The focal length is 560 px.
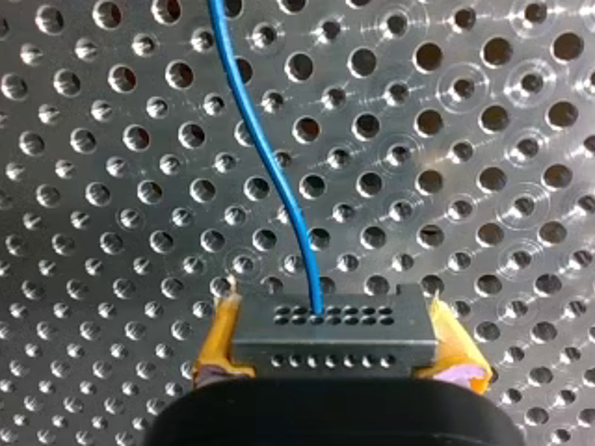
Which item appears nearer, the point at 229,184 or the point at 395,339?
the point at 395,339

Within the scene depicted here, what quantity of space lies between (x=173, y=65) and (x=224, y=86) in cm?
1.8

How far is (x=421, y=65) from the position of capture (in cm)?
17.6

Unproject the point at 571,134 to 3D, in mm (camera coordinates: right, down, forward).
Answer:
(86, -28, 173)

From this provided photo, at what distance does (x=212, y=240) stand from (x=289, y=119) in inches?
2.27

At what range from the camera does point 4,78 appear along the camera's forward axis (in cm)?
19.9

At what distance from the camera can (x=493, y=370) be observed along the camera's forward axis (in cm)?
21.6

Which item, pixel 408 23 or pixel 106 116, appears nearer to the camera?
pixel 408 23

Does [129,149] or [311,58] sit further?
[129,149]

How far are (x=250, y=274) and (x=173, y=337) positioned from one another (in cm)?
4.7

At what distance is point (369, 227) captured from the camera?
0.202m

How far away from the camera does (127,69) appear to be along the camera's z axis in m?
0.196

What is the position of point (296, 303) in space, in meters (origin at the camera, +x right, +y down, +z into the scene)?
(0.000, 0.019, 0.131)

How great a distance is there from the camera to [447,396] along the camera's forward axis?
0.282 ft

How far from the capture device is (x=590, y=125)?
0.171m

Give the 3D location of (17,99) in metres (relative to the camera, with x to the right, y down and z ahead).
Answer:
(-0.097, -0.043, 0.201)

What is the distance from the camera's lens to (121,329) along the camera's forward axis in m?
0.236

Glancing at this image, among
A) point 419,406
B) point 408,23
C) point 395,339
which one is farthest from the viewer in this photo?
point 408,23

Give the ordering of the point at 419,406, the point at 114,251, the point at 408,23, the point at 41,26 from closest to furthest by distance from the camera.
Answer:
the point at 419,406
the point at 408,23
the point at 41,26
the point at 114,251

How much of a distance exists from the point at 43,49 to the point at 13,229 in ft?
0.238

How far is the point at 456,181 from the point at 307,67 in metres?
0.062

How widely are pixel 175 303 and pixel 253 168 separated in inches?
2.68

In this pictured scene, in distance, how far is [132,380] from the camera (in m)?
0.246
